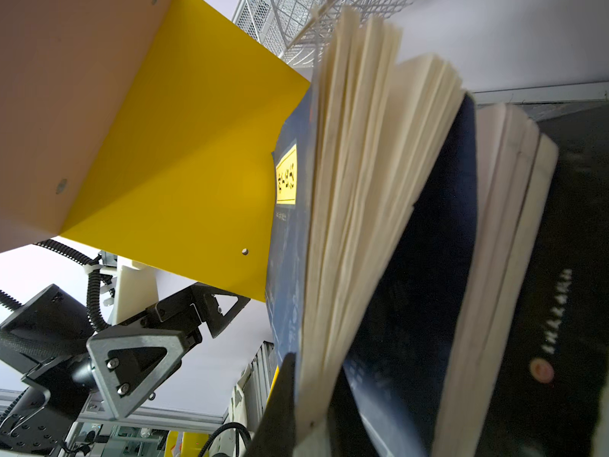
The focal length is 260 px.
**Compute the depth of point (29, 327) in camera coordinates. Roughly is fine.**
26 cm.

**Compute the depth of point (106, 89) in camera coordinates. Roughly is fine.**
16 cm.

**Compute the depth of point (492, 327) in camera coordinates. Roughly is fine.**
9 cm.

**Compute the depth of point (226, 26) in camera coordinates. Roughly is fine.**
21 cm.

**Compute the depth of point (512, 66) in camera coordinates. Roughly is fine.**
35 cm.

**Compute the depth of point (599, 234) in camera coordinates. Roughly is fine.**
8 cm.

